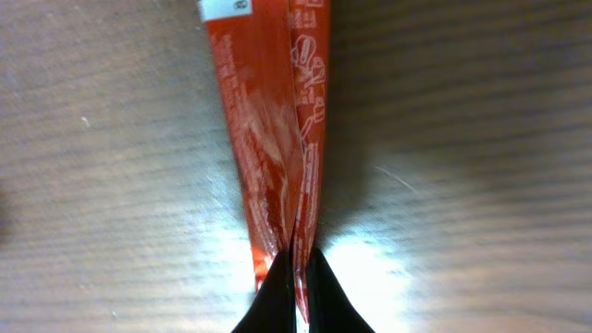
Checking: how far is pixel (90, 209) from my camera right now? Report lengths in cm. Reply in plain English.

It's roughly 10.2 cm from the lens.

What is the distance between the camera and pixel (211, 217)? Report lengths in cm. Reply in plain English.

It's about 9.9 cm away.

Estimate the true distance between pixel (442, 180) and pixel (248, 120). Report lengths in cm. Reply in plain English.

approx 5.9 cm

